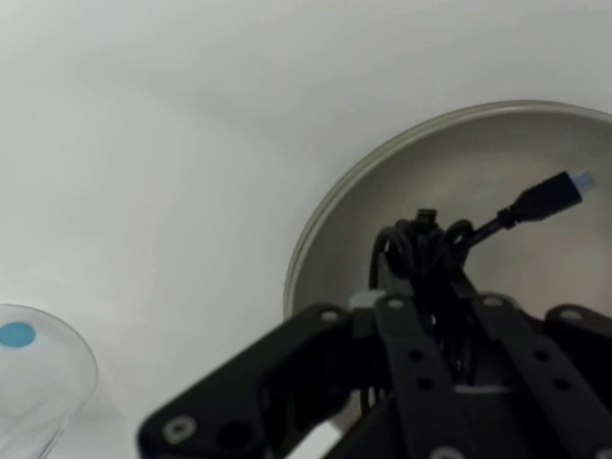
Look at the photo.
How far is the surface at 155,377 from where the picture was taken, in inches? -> approx. 12.6 in
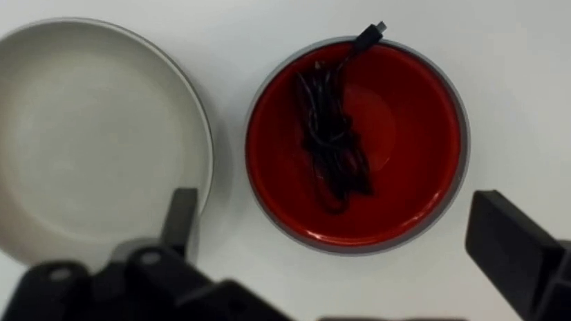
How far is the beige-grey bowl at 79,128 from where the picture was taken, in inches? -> approx. 17.3 in
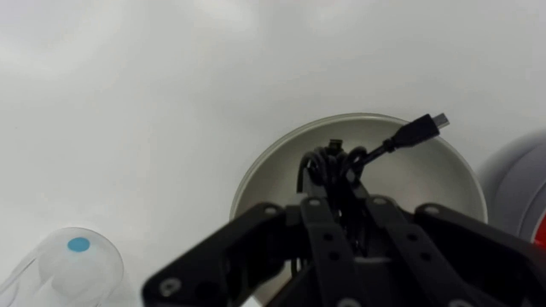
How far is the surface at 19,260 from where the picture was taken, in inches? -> approx. 13.6 in
